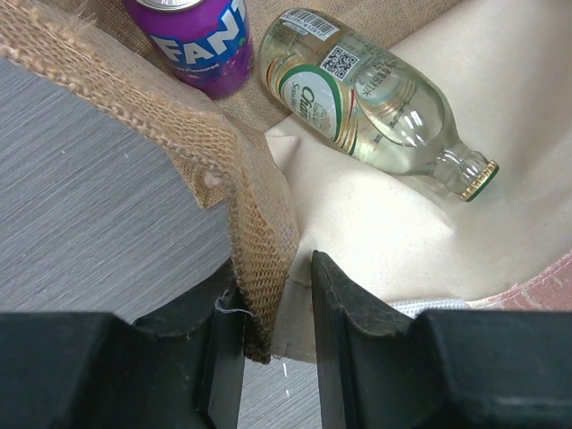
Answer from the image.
At what distance from the camera does the spot at [231, 287] appear?
A. 10.0 cm
B. 18.9 cm
A

For my depth test, please say which of the spot at [35, 249] and the spot at [417, 89] is the farther object.
A. the spot at [417, 89]
B. the spot at [35, 249]
B

I'm trying to figure out if the spot at [429, 178] or the spot at [196, 361] is closer to the camera. Which?
A. the spot at [196, 361]
B. the spot at [429, 178]
A

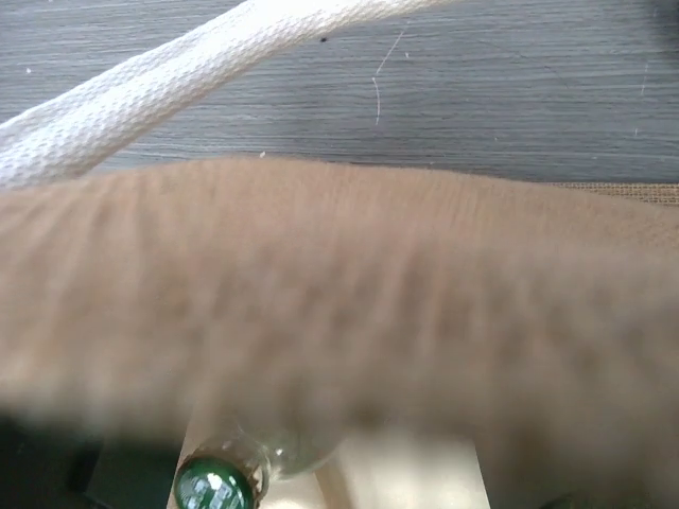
At what distance from the camera does the spot at [464, 127] appear?
A. 24.6 cm
B. 48.1 cm
A

For my depth test, please say which of the spot at [85, 47] and the spot at [581, 109] is the farther object.
A. the spot at [85, 47]
B. the spot at [581, 109]
A

I'm trying to figure out if the spot at [540, 160] or the spot at [160, 34] is closer to the camera. Which?
A. the spot at [160, 34]
B. the spot at [540, 160]
B

